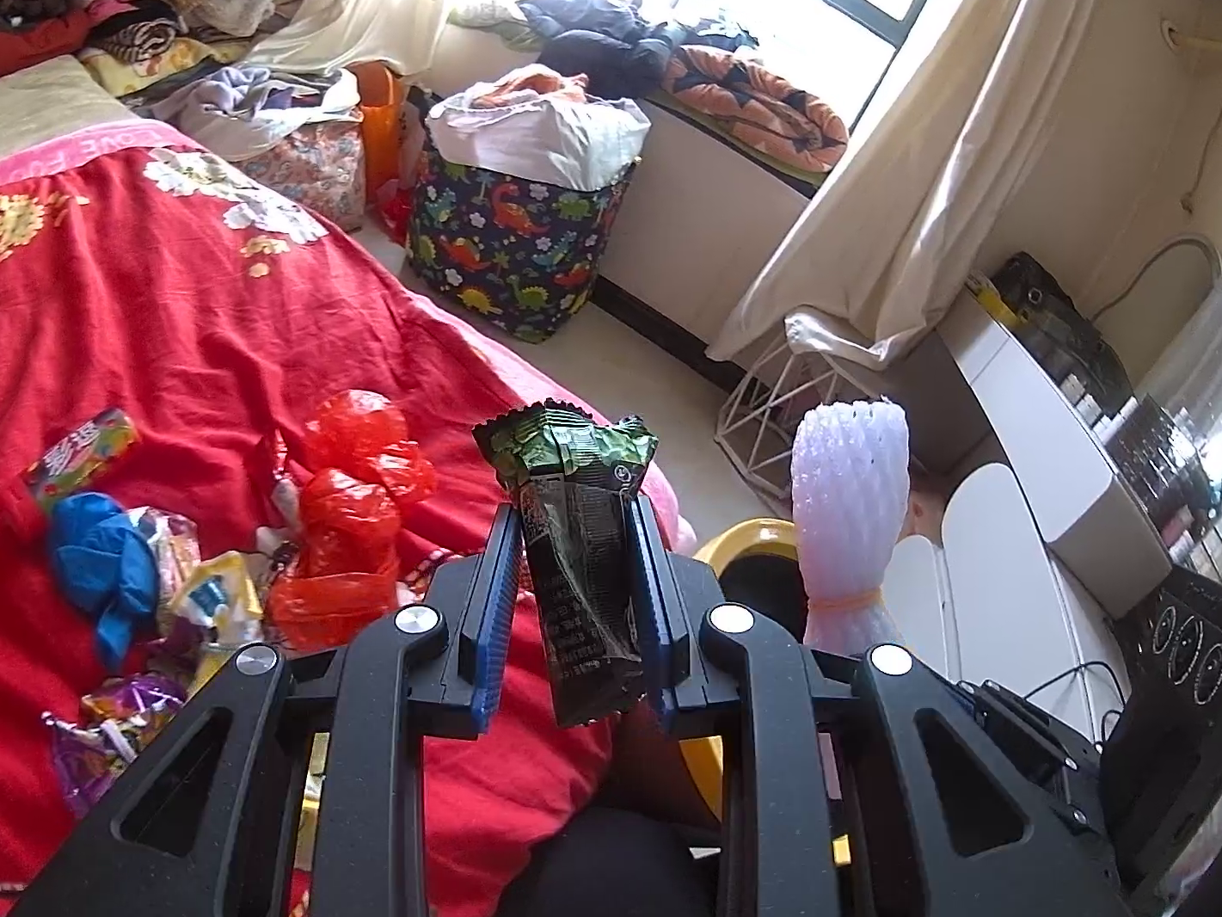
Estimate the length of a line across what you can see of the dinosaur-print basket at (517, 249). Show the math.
Real size ≈ 50.4 cm
Opposite edges: (408, 237), (603, 252)
Apparent size = √((603 - 408)² + (252 - 237)²) = 196 px
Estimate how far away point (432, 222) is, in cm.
122.1
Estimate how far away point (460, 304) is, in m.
1.313
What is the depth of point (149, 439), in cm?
22.3
